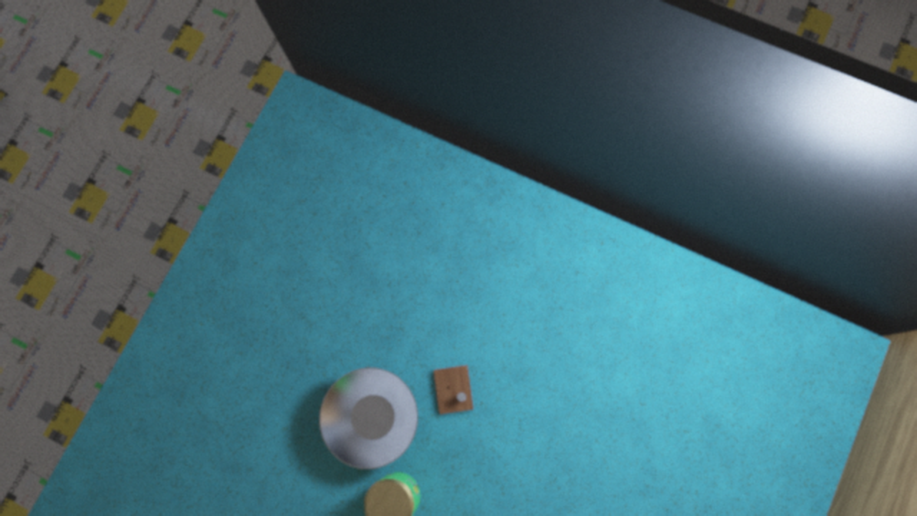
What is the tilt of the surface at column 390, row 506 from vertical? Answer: 90 deg
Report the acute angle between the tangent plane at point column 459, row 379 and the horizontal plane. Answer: 0 deg
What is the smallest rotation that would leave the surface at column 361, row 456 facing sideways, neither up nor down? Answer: 44 deg
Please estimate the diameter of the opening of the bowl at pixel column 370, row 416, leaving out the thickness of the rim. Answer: 15 cm
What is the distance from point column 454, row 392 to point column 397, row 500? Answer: 20 cm
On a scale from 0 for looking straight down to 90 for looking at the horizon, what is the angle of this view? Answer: 12 deg
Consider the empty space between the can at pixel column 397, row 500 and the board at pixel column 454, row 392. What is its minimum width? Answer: 11 cm
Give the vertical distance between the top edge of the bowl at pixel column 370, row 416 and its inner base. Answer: 4 cm
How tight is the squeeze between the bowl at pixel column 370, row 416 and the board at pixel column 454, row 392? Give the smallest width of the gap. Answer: 5 cm
